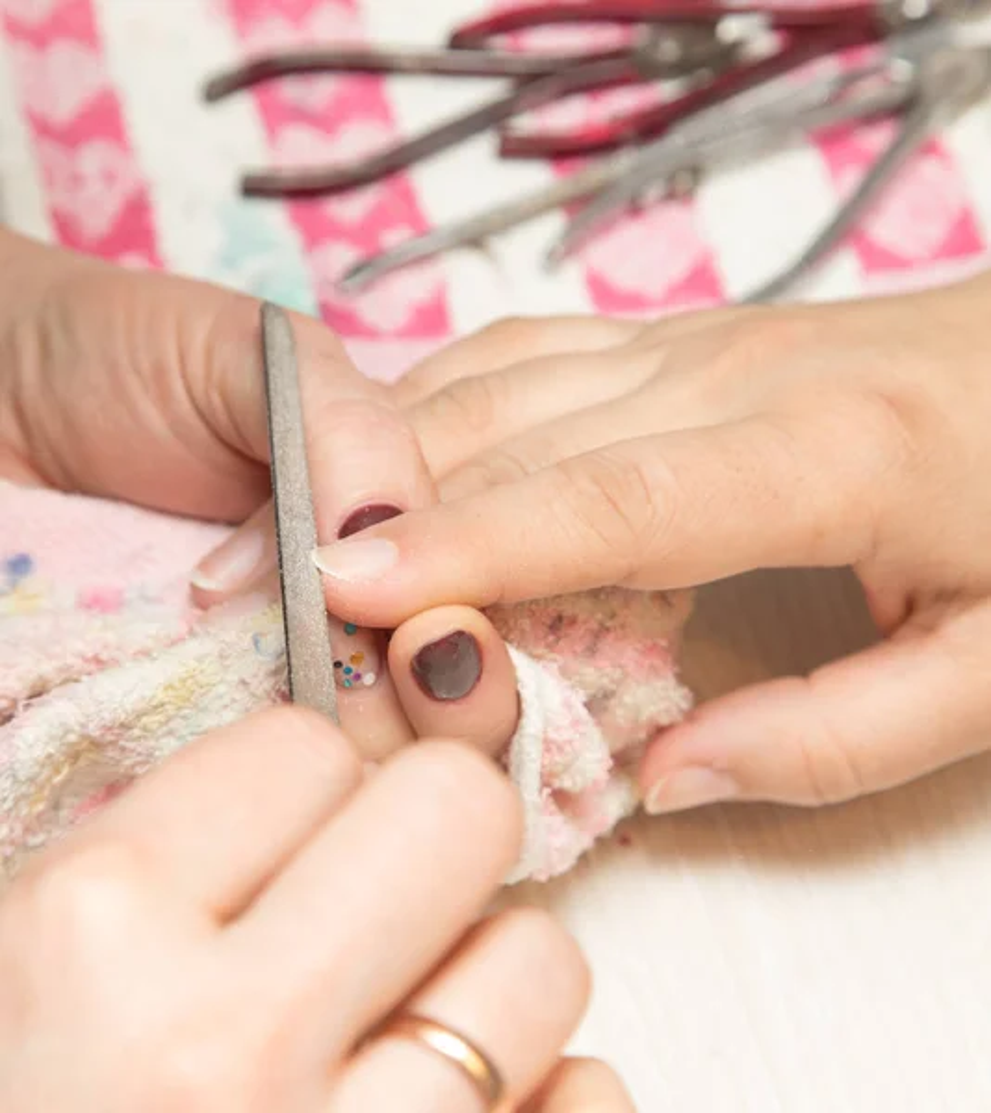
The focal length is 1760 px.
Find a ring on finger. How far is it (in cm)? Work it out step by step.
Location: (450, 1052)
Edges: (394, 1017), (503, 1089)
Size in the image = √((503 − 394)² + (1089 − 1017)²) = 131 px
Physical size ≈ 1.9 cm
Distance = focal length × physical size / size in the image = 1760 × 1.9 / 131 = 25.5 cm
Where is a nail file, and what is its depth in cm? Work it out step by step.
Location: (296, 525)
Edges: (273, 307), (325, 715)
Size in the image = √((325 − 273)² + (715 − 307)²) = 411 px
Physical size ≈ 6.9 cm
Distance = focal length × physical size / size in the image = 1760 × 6.9 / 411 = 29.5 cm
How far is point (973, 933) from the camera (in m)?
0.35
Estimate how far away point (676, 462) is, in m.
0.33
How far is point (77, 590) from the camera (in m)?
0.34
